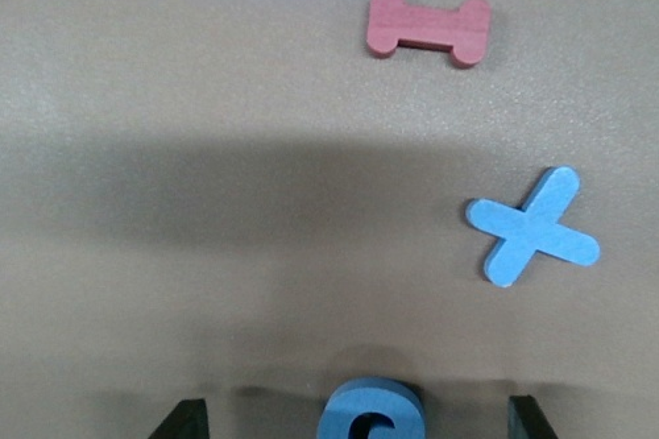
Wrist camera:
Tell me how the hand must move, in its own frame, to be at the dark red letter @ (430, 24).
2.0 cm right; 11.4 cm up; 1.7 cm back.
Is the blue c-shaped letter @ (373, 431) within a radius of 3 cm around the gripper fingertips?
Yes.
